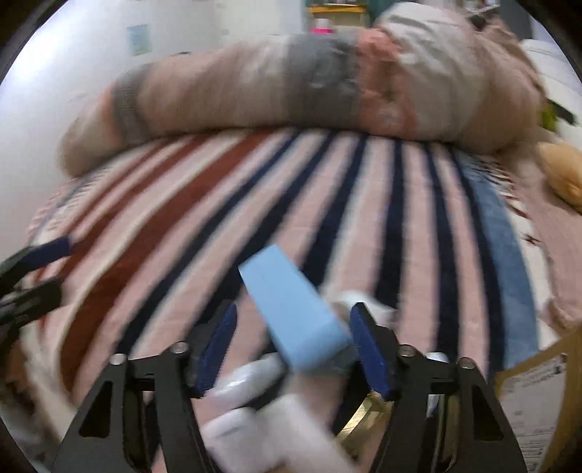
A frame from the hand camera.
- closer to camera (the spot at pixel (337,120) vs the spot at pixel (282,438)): The spot at pixel (282,438).
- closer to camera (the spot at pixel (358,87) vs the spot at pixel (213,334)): The spot at pixel (213,334).
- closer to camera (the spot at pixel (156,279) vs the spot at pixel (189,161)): The spot at pixel (156,279).
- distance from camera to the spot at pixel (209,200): 0.300 m.
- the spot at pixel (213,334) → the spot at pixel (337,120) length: 0.463 m.
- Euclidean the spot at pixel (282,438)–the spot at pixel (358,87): 0.505 m.
